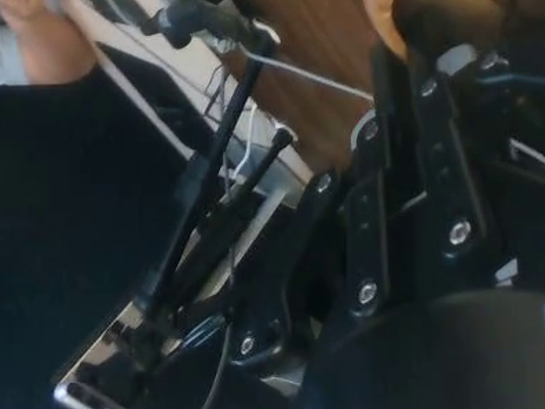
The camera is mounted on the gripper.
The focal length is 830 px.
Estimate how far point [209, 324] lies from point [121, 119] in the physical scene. about 1.56 metres
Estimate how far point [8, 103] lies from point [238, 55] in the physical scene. about 2.16 metres
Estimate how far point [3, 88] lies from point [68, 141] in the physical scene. about 0.81 metres
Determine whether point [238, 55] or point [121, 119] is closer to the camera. point [238, 55]
